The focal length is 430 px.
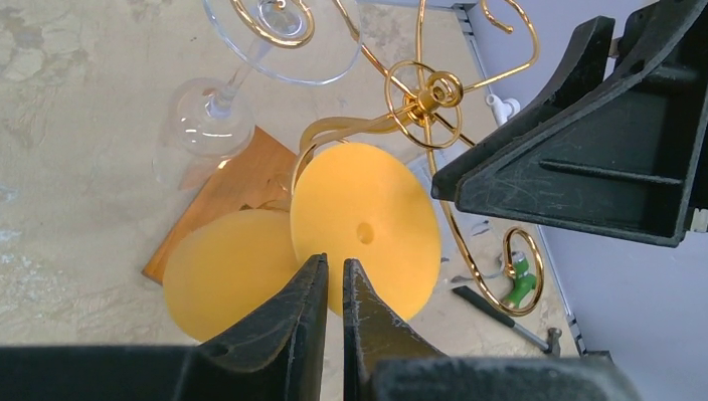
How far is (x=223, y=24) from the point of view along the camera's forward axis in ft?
0.554

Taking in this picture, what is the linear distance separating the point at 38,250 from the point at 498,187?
16.57 inches

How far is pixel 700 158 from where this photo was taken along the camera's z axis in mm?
163

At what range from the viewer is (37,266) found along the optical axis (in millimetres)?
396

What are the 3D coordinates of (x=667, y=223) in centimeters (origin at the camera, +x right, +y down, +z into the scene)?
(11.7, 0.9, 15.8)

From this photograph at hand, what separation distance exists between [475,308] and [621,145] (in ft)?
1.771

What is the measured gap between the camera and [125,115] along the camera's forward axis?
0.471 metres

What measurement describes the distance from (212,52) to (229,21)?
0.416 m

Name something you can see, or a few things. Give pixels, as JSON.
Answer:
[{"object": "wine glass rack", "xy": [425, 101]}]

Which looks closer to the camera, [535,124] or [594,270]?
[535,124]

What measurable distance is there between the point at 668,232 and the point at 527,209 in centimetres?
5.0

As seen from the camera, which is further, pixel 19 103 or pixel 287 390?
pixel 19 103

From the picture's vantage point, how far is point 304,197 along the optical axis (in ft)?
0.532

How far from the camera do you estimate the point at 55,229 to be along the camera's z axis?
1.345 feet

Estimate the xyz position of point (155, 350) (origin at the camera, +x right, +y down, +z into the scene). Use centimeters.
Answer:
(-1.5, 1.2, 3.4)

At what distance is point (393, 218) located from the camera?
0.182 meters

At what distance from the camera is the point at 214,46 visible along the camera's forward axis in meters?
0.551

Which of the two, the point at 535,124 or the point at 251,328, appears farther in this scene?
the point at 535,124
